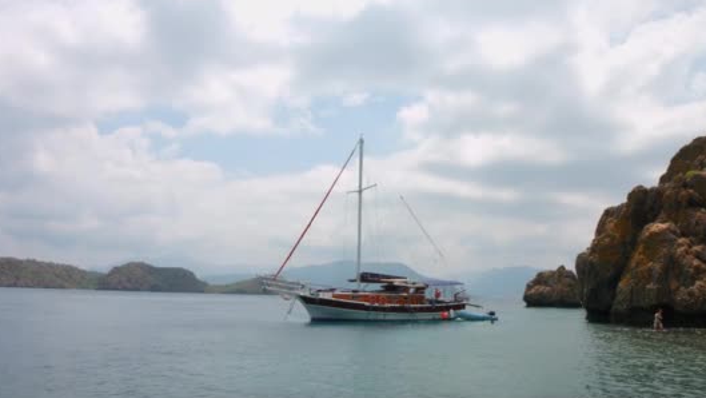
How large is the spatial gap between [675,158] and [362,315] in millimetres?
43689

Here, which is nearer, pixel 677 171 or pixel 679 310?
pixel 679 310

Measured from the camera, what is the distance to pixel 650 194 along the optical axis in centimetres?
6489

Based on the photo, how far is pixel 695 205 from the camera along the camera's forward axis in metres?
59.2

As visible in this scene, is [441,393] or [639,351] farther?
[639,351]

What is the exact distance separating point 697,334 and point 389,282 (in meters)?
33.3

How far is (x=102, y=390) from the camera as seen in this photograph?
26379mm

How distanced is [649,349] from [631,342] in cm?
491

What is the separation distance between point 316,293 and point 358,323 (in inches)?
224

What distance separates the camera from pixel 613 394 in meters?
26.0

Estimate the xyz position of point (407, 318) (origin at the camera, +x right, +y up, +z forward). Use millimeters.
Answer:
(6487, -14134, 71679)

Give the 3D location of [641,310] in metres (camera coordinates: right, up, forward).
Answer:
(27.67, -10.70, 58.11)

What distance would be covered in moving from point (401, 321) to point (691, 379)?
43.6 metres

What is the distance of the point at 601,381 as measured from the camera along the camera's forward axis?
29.5 m

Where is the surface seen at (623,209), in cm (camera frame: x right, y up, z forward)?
(3000, -111, 6697)

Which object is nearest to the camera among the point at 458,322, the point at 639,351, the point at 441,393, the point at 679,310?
the point at 441,393

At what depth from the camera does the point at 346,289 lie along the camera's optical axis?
7280cm

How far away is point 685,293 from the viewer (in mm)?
53437

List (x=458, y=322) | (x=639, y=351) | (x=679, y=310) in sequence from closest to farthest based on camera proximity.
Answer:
(x=639, y=351) < (x=679, y=310) < (x=458, y=322)

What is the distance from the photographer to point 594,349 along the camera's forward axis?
4296cm

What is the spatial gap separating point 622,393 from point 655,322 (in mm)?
32582

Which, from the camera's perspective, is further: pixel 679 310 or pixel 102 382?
pixel 679 310

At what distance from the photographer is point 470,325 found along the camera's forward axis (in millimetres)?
75363
